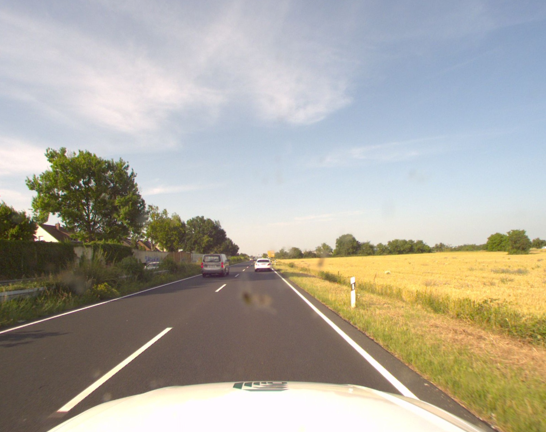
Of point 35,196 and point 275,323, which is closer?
point 275,323

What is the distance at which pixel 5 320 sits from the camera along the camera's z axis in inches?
303

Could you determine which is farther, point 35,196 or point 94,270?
point 35,196

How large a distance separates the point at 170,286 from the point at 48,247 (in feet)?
61.3

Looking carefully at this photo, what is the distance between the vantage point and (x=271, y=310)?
9.30 m

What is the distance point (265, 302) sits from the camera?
35.3 feet

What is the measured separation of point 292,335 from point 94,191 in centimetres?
5315

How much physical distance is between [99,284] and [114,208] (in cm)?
3841

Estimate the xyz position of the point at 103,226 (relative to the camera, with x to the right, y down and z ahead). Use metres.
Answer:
(-28.76, 1.77, 54.47)

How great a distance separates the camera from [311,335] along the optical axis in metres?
6.18

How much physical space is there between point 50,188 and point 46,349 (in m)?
46.9

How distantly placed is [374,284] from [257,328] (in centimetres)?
1480

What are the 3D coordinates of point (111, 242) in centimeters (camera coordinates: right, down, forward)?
(-2172, 347, 4290)

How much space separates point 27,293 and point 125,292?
4.93 m

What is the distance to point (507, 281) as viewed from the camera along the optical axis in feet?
61.8

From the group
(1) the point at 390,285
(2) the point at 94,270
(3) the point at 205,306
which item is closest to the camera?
(3) the point at 205,306

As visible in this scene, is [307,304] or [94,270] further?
[94,270]

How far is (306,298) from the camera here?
11.8 metres

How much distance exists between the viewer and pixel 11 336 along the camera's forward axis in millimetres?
6151

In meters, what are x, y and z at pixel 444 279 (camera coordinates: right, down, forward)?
(11.06, 4.13, 21.81)

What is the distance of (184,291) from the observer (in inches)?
579

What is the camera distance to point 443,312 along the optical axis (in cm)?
1207

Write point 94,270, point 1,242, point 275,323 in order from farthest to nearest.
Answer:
point 1,242 > point 94,270 > point 275,323
